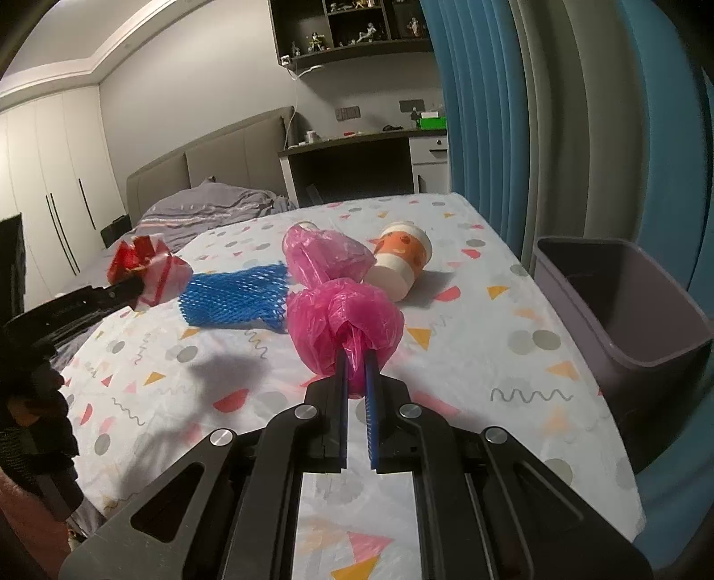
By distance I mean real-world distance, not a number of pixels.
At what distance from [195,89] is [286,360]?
2.478 meters

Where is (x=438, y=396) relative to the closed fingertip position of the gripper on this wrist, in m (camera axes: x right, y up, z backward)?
(0.066, -0.048, -0.075)

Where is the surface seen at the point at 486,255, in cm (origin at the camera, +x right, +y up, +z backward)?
(19.6, 5.5, -37.8)

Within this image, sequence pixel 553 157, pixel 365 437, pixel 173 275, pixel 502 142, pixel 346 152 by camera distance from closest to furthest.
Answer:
1. pixel 365 437
2. pixel 173 275
3. pixel 553 157
4. pixel 502 142
5. pixel 346 152

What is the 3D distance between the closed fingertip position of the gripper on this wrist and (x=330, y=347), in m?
0.016

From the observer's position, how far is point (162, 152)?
180.2 centimetres

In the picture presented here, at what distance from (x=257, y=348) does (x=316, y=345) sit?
183mm

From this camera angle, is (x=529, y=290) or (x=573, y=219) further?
(x=573, y=219)

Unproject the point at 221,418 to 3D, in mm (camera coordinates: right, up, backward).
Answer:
(-122, -115, -210)

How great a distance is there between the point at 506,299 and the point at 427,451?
0.915 ft

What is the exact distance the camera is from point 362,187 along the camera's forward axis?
1.650 metres

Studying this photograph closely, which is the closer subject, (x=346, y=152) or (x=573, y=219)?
(x=573, y=219)

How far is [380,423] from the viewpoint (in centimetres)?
7.5

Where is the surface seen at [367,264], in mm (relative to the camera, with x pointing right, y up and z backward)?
(13, 29, -295)

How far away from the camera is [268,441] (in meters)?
0.064

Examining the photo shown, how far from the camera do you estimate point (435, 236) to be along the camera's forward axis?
18.02 inches

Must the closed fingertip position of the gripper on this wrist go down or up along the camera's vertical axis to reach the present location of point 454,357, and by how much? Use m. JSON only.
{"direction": "down", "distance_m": 0.023}

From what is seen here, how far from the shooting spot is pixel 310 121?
1.715 metres

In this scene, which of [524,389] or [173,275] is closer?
[524,389]

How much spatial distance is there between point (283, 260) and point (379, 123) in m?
1.713

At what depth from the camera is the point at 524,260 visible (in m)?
0.589

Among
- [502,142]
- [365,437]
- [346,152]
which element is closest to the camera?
[365,437]

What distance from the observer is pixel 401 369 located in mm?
236

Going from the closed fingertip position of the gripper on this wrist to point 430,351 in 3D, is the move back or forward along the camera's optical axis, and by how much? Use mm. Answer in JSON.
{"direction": "forward", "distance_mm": 119}

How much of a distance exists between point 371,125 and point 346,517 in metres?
2.078

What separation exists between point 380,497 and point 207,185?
201.6 cm

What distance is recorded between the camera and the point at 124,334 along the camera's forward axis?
35.0cm
